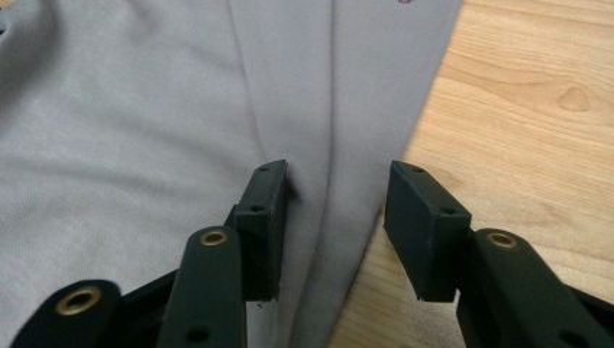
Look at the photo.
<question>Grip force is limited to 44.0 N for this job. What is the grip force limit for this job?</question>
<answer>44.0 N</answer>
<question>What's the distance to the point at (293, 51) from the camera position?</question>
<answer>5.9 inches</answer>
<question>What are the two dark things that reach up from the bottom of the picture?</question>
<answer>Gripper fingers</answer>
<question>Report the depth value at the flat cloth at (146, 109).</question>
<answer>5.3 inches</answer>
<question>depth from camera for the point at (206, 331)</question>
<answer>1.9 inches</answer>
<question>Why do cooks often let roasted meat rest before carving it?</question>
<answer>Resting helps the meat hold on to its juices when it is cut.</answer>
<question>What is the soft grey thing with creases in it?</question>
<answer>A piece of cloth</answer>
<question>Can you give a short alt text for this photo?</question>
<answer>A black gripper is held over the edge of a grey cloth on a wooden surface.</answer>
